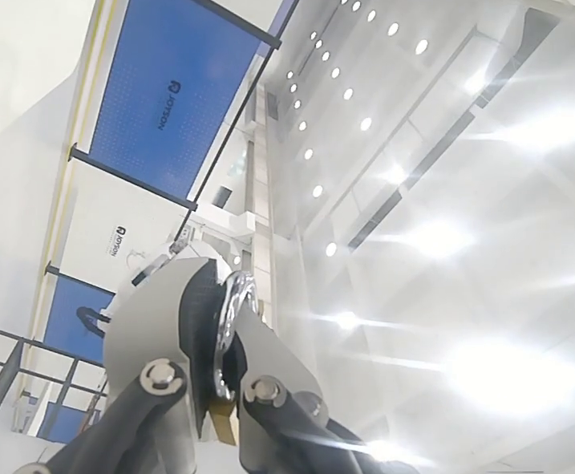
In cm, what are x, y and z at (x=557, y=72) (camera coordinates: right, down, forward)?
(350.6, -212.5, 569.7)

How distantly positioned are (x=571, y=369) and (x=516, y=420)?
801mm

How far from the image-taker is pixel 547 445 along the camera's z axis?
4.073m

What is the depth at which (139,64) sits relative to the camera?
2841 mm

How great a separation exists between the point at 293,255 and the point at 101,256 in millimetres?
4919

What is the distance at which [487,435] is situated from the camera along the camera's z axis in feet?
14.887

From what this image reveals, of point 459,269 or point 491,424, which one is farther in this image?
point 459,269

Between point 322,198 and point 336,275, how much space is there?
6.077 feet

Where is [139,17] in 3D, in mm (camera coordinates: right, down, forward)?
(-1000, -1497, 2674)

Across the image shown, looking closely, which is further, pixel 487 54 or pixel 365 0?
pixel 365 0

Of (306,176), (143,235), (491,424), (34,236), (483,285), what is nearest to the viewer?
(34,236)

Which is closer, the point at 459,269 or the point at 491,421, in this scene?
the point at 491,421

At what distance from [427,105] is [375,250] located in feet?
8.990

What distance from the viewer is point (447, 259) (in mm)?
5862

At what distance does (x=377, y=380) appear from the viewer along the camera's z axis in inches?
229.82

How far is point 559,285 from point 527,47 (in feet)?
11.992

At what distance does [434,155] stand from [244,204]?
3742 mm

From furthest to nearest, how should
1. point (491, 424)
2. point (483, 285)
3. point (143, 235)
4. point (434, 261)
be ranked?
point (434, 261), point (483, 285), point (491, 424), point (143, 235)

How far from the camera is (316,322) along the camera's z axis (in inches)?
283.68

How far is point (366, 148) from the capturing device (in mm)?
8197

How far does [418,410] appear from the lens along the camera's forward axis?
5215 millimetres

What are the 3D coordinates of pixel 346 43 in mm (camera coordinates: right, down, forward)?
(1267, -4292, 9497)

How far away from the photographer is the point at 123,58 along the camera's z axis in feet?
9.229
